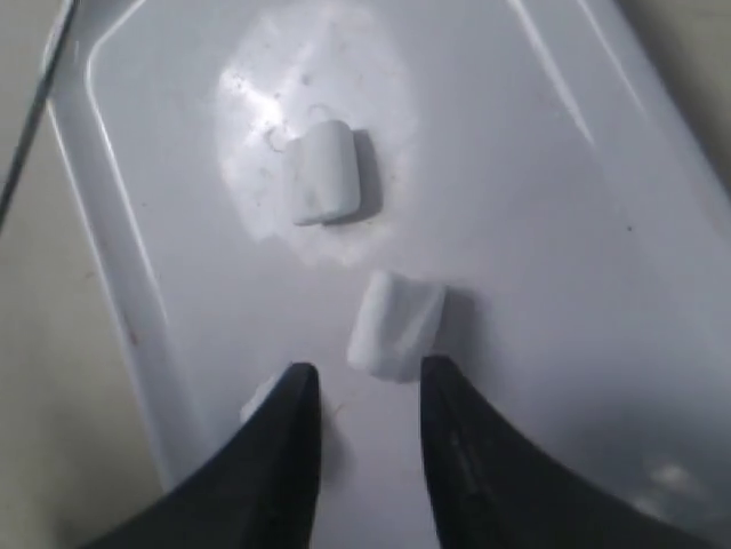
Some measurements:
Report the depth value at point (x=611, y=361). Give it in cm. It's 13.2 centimetres away.
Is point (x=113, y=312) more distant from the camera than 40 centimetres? Nope
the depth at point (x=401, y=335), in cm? Somewhere near 14.6 centimetres.
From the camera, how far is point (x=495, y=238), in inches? Point (x=495, y=238) sits about 5.7 inches away.
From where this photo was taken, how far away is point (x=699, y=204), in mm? 119 millimetres.
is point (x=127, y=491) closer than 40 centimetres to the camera Yep
